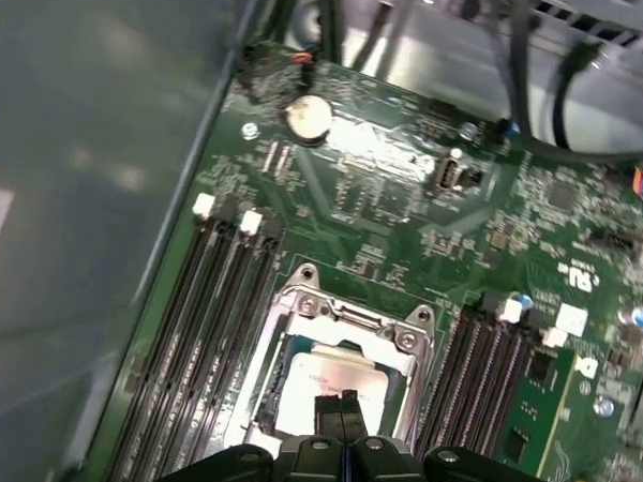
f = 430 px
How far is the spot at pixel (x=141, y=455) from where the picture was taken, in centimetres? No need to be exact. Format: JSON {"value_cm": 18}
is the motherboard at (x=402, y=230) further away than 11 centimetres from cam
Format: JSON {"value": true}
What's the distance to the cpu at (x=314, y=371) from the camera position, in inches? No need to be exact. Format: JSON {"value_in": 7}
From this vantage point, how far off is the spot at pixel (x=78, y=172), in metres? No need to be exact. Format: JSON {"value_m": 0.11}
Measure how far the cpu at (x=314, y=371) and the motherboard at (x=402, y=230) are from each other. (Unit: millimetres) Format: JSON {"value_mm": 73}
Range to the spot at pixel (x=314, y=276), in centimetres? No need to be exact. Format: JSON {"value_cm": 19}
